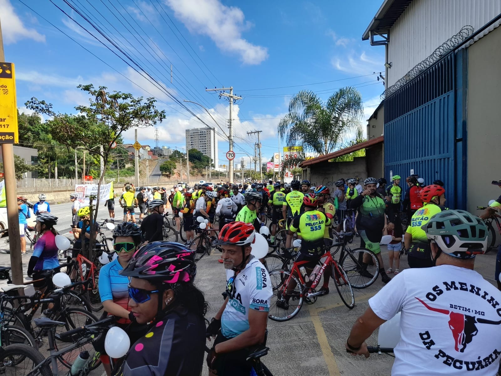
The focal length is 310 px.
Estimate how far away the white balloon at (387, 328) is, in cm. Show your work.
Opposite edges: (395, 314), (394, 347)
True span ≈ 20.8 cm
Span in pixels = √((395 - 394)² + (347 - 314)²) = 33 px
Distance from the camera = focal length · true span / span in pixels = 310 · 20.8 / 33 = 195.4 cm
